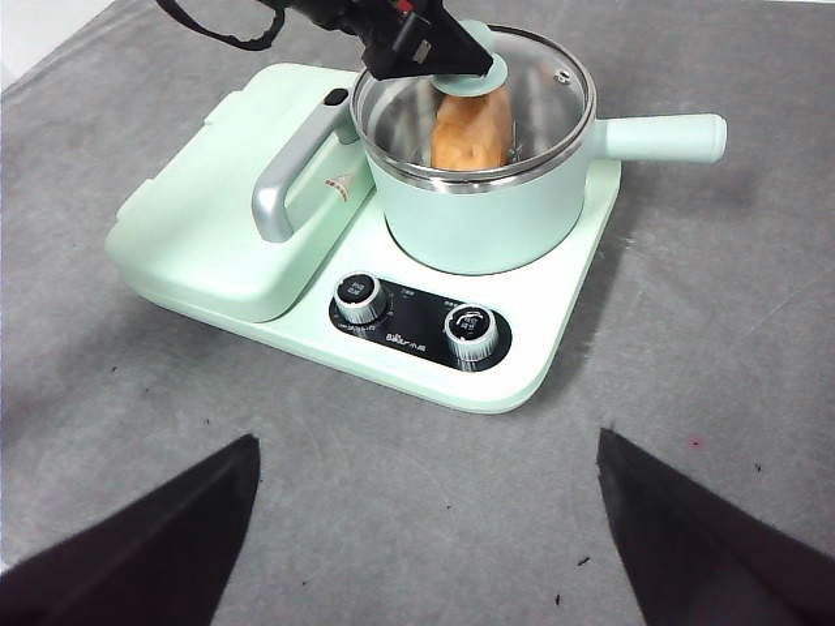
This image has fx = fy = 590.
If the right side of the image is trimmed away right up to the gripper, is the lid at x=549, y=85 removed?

yes

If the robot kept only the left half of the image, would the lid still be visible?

no

